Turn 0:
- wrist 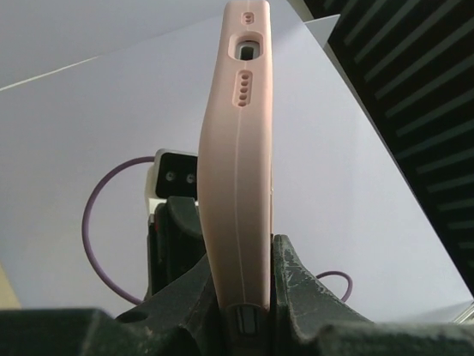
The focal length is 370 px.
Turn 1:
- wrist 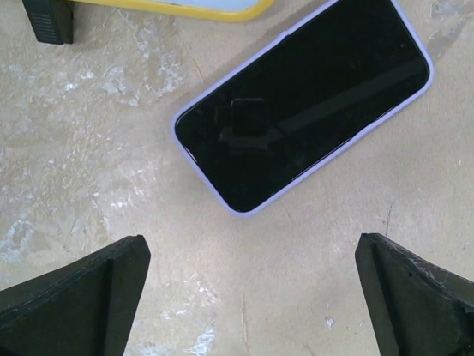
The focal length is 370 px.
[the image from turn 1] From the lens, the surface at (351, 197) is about 23.3 cm away.
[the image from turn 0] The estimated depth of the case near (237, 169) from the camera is 6.9 cm.
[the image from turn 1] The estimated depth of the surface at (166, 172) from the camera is 23.1 cm.
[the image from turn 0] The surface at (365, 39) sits 272.3 cm from the camera.
